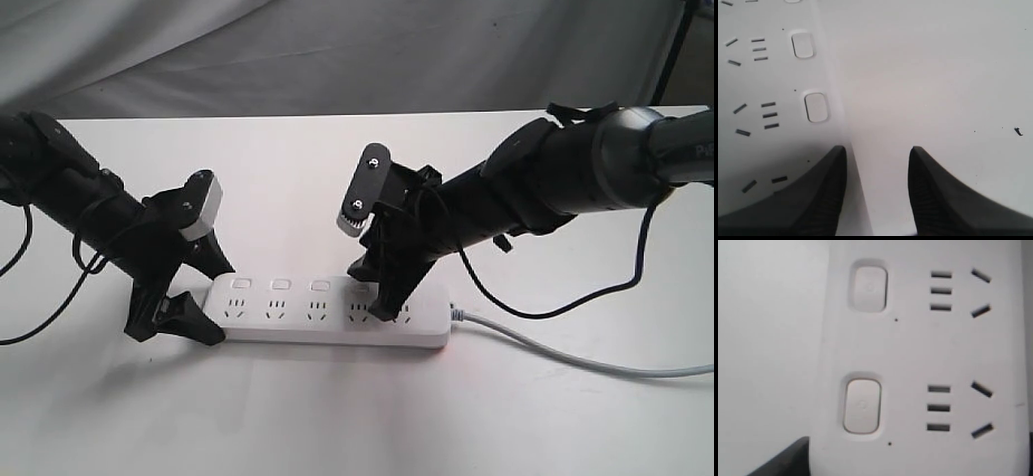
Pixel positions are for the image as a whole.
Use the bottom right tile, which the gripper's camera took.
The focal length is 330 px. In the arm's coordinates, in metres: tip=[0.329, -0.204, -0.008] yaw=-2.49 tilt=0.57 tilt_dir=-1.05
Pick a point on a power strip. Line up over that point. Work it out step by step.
Power strip: at (923, 358)
Going straight down, the gripper lands at: (919, 472)
Error right in the picture ≈ -0.001 m
Error up in the picture ≈ 0.036 m
Picture right, in the arm's axes = (cos(yaw), sin(yaw)) = (cos(-2.49), sin(-2.49)) = (-0.795, -0.606)
Picture up, in the arm's axes = (-sin(yaw), cos(yaw)) = (0.606, -0.795)
Move = error right × picture right + error up × picture up = -0.001 × (-0.795, -0.606) + 0.036 × (0.606, -0.795) = (0.023, -0.028) m
Goal = tip + move = (0.329, -0.204) + (0.023, -0.028) = (0.352, -0.232) m
Distance to move = √(0.023² + (-0.028)²) = 0.036 m
Lined up already (within 0.02 m)? 0.036 ≥ 0.02, so no
